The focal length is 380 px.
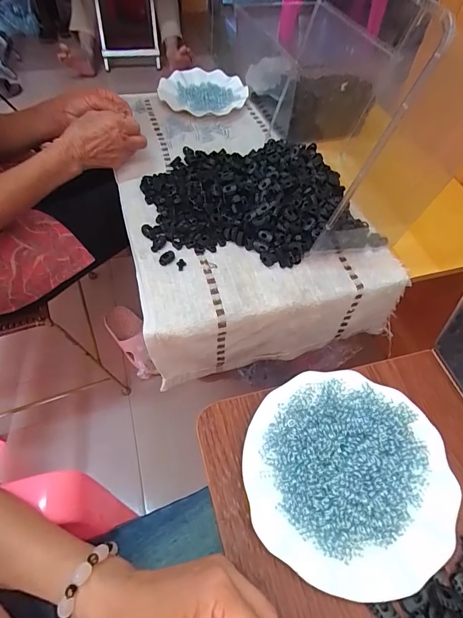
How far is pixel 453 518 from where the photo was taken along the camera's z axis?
1.034ft

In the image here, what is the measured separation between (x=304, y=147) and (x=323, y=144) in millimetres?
51

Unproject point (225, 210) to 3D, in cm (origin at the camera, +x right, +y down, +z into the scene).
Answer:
(-0.9, -14.8, 56.1)

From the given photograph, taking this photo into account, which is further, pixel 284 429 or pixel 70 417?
pixel 70 417

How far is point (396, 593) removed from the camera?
0.926ft

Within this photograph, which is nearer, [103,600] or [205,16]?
[103,600]

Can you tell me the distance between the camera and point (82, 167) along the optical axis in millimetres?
566

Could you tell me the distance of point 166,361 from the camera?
520mm

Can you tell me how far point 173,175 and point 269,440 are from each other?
44.8 centimetres

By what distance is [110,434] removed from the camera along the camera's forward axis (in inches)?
35.46

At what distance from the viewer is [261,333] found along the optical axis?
525 millimetres

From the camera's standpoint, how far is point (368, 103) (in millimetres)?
640

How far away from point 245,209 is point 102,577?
1.511ft

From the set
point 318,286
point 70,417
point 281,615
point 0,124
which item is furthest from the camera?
point 70,417

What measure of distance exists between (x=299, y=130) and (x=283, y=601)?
2.244ft

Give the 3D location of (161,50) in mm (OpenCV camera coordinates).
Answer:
(-283, -1046, 1520)

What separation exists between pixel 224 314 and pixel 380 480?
254 mm

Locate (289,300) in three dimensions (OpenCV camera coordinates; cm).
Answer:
(7.7, -1.1, 50.0)

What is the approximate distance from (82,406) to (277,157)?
0.686 metres

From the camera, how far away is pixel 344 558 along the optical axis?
0.299 meters

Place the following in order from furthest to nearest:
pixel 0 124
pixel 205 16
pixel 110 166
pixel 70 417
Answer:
1. pixel 205 16
2. pixel 70 417
3. pixel 0 124
4. pixel 110 166

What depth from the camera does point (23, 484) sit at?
0.362 meters

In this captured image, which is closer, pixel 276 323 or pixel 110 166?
pixel 276 323
